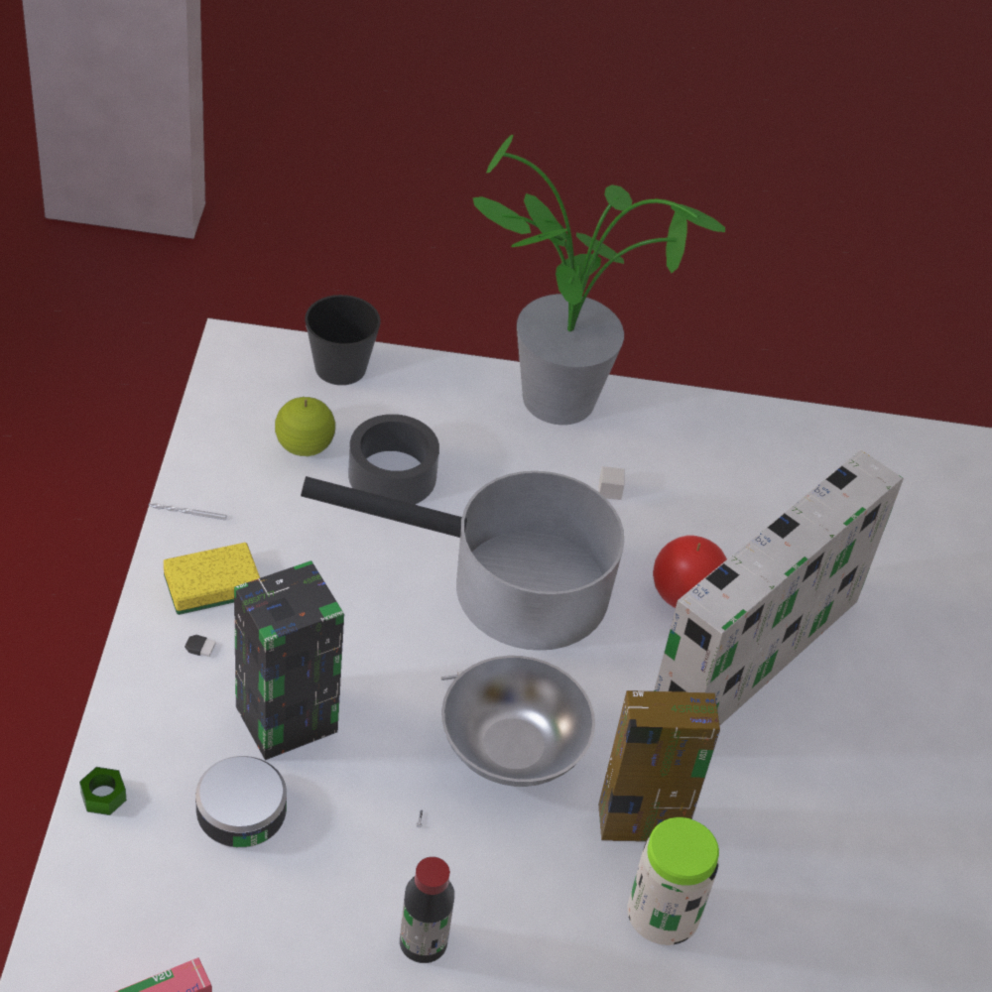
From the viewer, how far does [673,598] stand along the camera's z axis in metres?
1.941

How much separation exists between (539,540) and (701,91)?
2.098m

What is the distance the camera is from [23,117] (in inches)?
141.72

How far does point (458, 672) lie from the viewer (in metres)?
1.882

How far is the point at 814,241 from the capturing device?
11.727ft

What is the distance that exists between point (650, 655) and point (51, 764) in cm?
106.0

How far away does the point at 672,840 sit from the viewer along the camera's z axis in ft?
5.381

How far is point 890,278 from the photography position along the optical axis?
3.521 m

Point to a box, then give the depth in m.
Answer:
(288,659), 1.697 m

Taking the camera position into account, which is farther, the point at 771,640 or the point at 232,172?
the point at 232,172

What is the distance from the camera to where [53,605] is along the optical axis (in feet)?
9.183

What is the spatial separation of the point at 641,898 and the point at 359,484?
593 mm

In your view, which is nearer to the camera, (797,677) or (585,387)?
(797,677)

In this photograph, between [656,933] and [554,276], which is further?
[554,276]

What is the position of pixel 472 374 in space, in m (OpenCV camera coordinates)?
(-0.028, -0.144, 2.195)

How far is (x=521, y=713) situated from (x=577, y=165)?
201.2 centimetres

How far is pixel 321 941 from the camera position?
1.672 meters

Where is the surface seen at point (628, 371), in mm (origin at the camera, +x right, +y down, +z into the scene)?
(235, -221, 3274)
